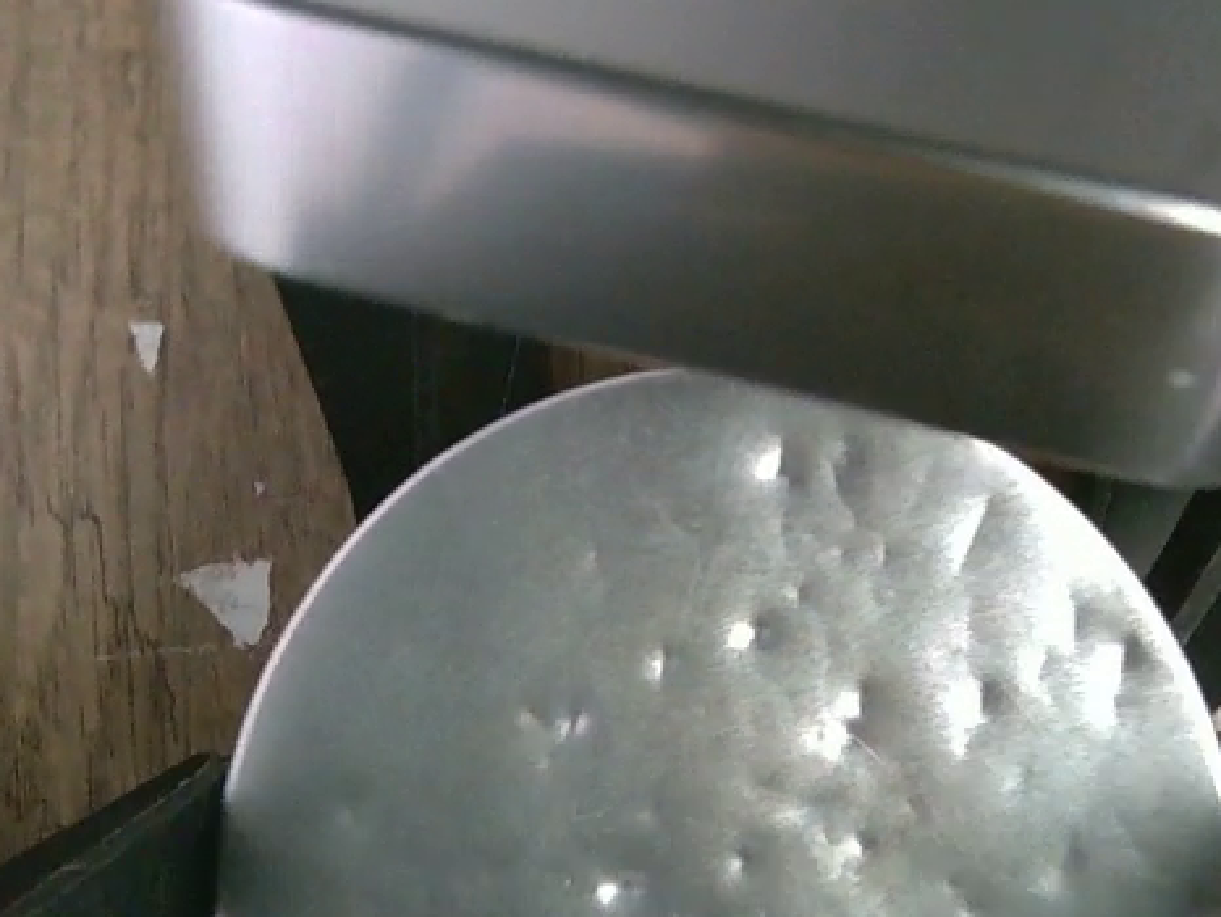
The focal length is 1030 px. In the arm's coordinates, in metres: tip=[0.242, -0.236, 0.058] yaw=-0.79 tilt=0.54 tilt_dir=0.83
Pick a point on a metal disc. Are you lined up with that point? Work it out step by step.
Metal disc: pixel (727, 719)
Going straight down, the gripper lands at: (729, 812)
Error right in the picture ≈ 0.001 m
Error up in the picture ≈ 0.011 m
Picture right, in the arm's axes = (cos(yaw), sin(yaw)) = (cos(-0.79), sin(-0.79)) = (0.704, -0.710)
Picture up, in the arm's axes = (-sin(yaw), cos(yaw)) = (0.710, 0.704)
Move = error right × picture right + error up × picture up = 0.001 × (0.704, -0.710) + 0.011 × (0.710, 0.704) = (0.009, 0.007) m
Target = tip + move = (0.242, -0.236) + (0.009, 0.007) = (0.251, -0.229) m
Distance to move = √(0.009² + 0.007²) = 0.011 m
Lined up (within 0.02 m)? 0.011 < 0.02, so yes
